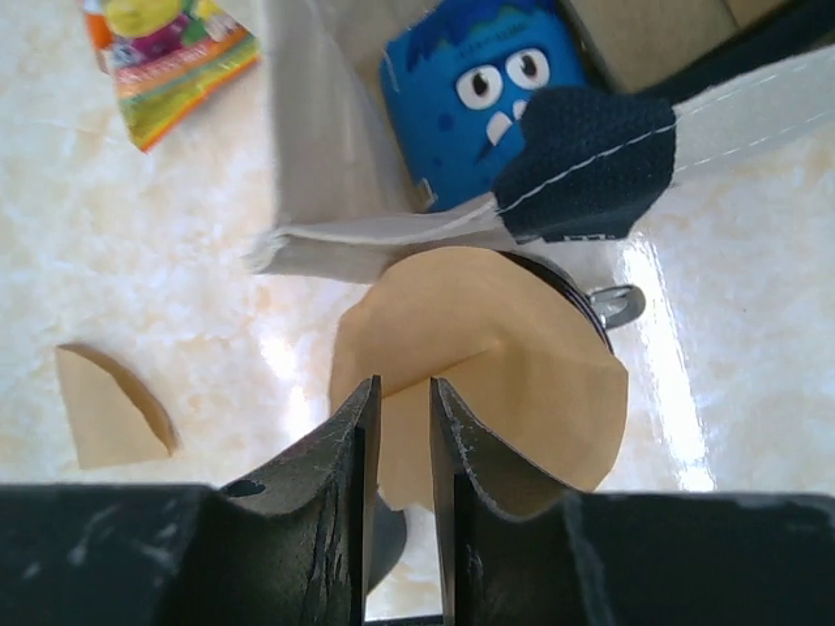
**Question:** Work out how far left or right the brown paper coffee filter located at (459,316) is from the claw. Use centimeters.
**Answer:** My estimate is 2.0 centimeters to the right.

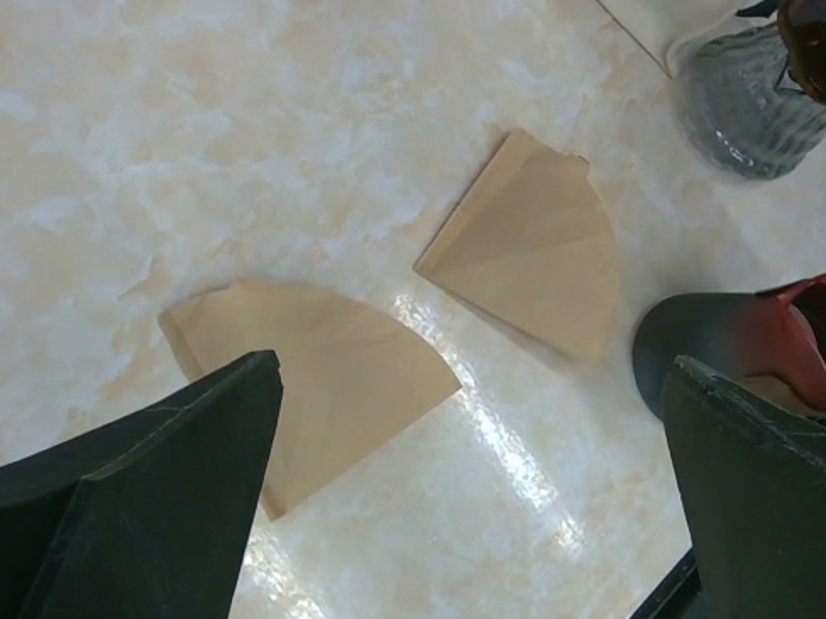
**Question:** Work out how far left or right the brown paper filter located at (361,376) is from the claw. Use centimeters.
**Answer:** My estimate is 5.3 centimeters to the left.

